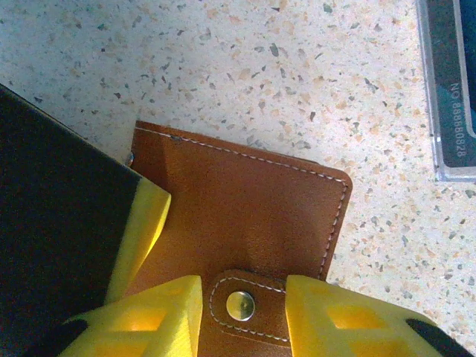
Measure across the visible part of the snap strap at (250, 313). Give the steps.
True size ≈ 2.2 cm
Edges: (245, 337), (259, 275)
Size in pixels = √((259 − 245)² + (337 − 275)²) = 64 px
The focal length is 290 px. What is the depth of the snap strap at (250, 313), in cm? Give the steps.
Distance from the camera = focal length × true size / size in pixels = 290 × 2.2 / 64 = 10.0 cm
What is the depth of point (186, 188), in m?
0.10
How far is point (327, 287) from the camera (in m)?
0.08
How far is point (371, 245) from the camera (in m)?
0.12
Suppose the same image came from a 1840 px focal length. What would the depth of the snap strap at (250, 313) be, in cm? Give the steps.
Distance from the camera = focal length × true size / size in pixels = 1840 × 2.2 / 64 = 63.3 cm
